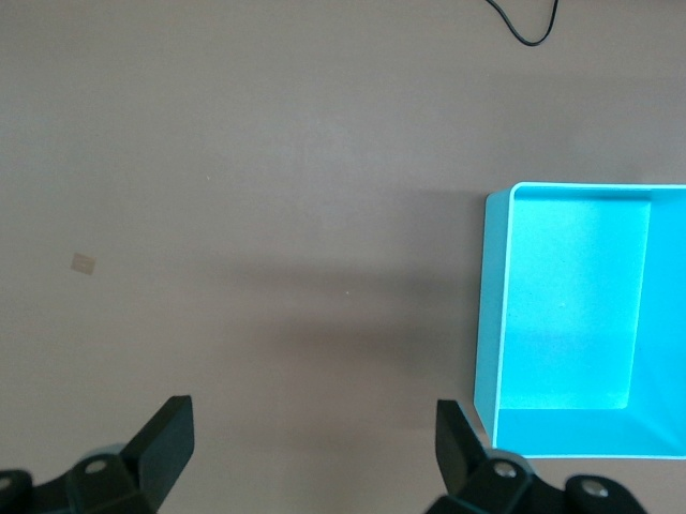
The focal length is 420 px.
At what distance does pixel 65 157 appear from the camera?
0.53 meters

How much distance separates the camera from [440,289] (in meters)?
0.56

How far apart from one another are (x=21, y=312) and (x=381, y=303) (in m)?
0.49

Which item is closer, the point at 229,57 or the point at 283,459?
the point at 229,57

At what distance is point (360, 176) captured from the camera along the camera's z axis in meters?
0.54

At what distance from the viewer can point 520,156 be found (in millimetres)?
537

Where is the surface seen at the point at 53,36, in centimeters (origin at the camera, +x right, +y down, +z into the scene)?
(-36.5, -27.7, 51.2)

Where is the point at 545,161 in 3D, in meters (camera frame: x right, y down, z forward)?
(0.260, -0.127, 0.538)

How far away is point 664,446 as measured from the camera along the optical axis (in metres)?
0.49

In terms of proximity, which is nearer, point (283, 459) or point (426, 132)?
point (426, 132)

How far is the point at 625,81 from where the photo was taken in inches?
20.71

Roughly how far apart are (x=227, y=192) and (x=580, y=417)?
0.56 meters

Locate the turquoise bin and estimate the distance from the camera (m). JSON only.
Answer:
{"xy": [488, 312], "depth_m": 0.521}

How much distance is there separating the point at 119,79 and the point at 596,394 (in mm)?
763

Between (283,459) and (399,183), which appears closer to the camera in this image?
(399,183)

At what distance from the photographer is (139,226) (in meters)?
0.54

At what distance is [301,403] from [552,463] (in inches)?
14.62

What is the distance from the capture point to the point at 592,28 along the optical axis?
518 mm
